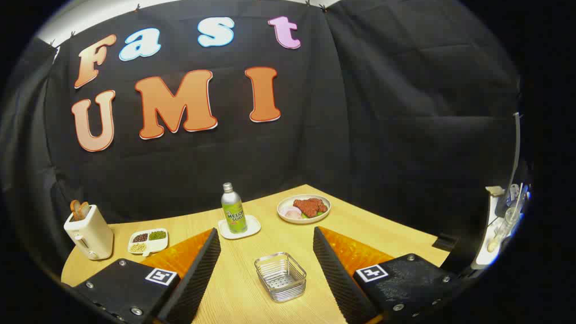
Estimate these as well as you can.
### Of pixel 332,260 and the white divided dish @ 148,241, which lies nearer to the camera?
Looks like pixel 332,260.

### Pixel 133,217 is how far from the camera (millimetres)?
The depth is 632 millimetres.

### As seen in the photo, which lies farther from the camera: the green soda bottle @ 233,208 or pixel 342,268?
The more distant is the green soda bottle @ 233,208.

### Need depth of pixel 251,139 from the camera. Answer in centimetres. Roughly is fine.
Maybe 83 centimetres.

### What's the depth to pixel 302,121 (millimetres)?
I'd say 934 millimetres.

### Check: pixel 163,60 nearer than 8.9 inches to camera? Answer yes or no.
No

